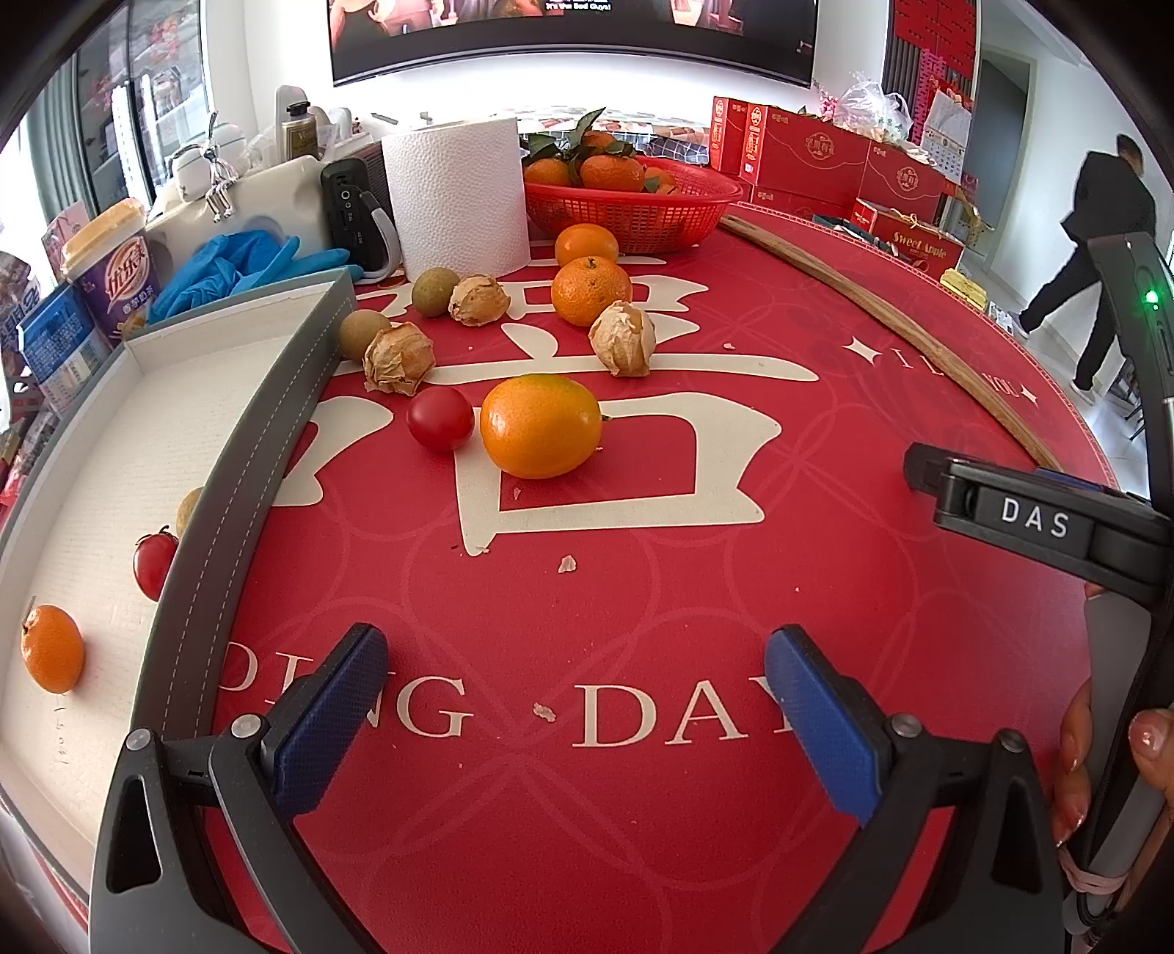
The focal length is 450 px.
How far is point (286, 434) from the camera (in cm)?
15.1
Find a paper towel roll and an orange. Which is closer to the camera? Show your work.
Paper towel roll: pixel (454, 177), depth ≈ 18.6 cm
Orange: pixel (540, 422), depth ≈ 12.7 cm
Compare the depths: 12.7 < 18.6
Closer: orange
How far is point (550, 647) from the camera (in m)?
0.114
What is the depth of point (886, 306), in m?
0.236
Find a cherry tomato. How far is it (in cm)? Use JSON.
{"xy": [438, 412], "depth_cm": 14.4}
